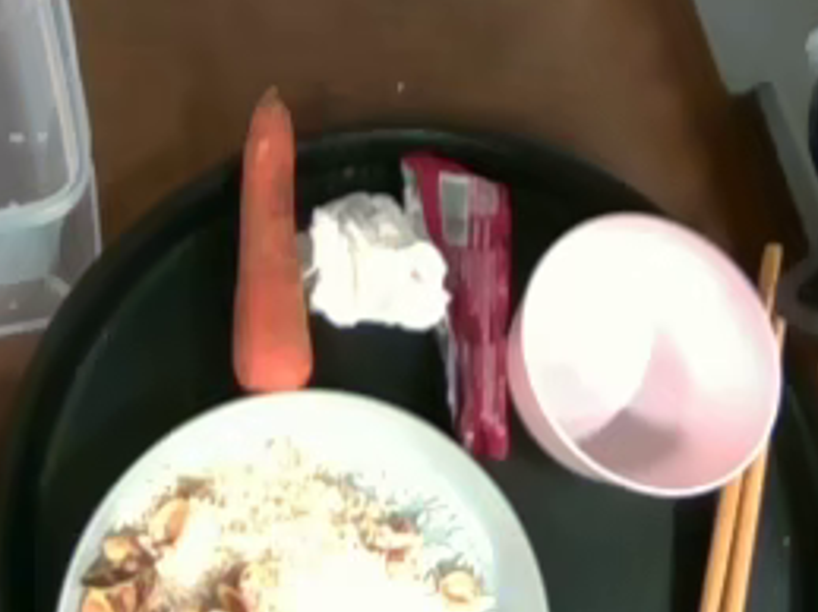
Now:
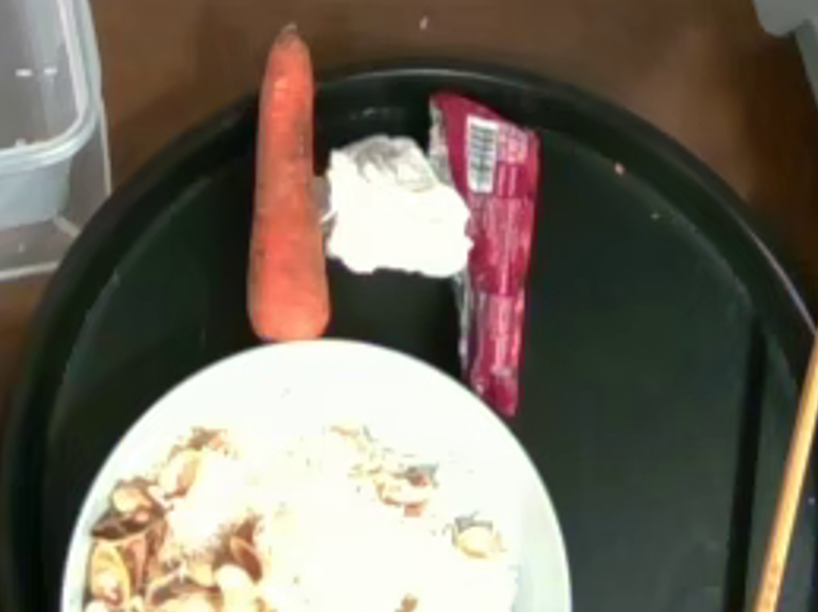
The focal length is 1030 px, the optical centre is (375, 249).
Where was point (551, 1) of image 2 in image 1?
[521, 64]
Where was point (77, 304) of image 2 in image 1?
[68, 359]
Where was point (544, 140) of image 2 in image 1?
[514, 193]
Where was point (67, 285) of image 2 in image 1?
[59, 341]
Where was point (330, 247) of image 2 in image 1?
[313, 301]
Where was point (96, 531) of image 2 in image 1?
[86, 580]
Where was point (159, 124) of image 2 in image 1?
[148, 185]
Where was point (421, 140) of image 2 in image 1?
[398, 198]
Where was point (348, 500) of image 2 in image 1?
[333, 546]
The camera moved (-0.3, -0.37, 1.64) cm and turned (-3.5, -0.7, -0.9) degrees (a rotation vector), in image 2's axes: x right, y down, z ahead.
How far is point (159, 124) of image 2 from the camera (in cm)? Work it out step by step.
Same point in image 1: (148, 185)
Lens distortion: small
Without the rotation = (148, 185) rotated by (3.5, 0.7, 0.9) degrees = (161, 118)
Disparity in y = 118 - 124 = -6 px, too small to triangulate
Depth ≈ 42.7 cm
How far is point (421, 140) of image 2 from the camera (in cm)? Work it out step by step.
Same point in image 1: (398, 198)
Lens distortion: small
Without the rotation = (398, 198) rotated by (3.5, 0.7, 0.9) degrees = (412, 135)
Disparity in x = 412 - 421 = -9 px, too small to triangulate
Depth ≈ 45.4 cm
